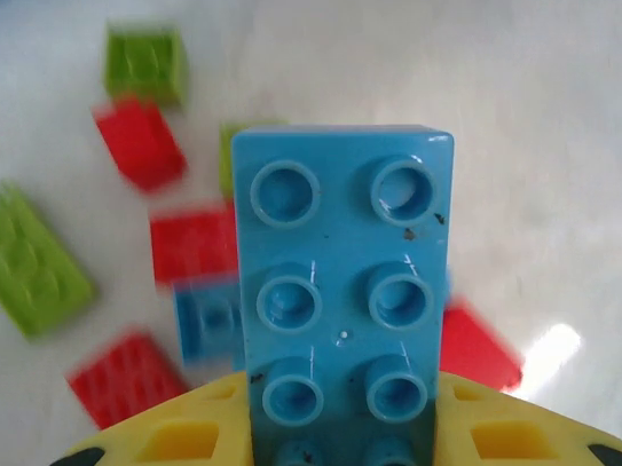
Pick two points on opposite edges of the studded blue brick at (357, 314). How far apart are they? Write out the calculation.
True size ≈ 3.0 cm
Edge pixels: (242, 314), (441, 314)
Size in the image = 441 - 242 = 199 px
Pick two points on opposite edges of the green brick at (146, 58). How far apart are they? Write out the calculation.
True size ≈ 3.3 cm
Edge pixels: (146, 30), (146, 100)
Size in the image = 100 - 30 = 70 px
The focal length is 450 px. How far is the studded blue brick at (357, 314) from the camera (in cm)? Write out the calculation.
Depth = focal length * true size / size in the image = 450 * 3.0 / 199 = 6.8 cm
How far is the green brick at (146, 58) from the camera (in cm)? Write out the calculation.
Depth = focal length * true size / size in the image = 450 * 3.3 / 70 = 21.2 cm
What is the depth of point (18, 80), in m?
0.219
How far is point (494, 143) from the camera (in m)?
0.233
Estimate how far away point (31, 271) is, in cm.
19.0
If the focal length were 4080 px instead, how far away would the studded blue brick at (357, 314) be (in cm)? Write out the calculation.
Depth = focal length * true size / size in the image = 4080 * 3.0 / 199 = 61.5 cm
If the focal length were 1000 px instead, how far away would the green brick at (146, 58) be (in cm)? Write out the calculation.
Depth = focal length * true size / size in the image = 1000 * 3.3 / 70 = 47.1 cm
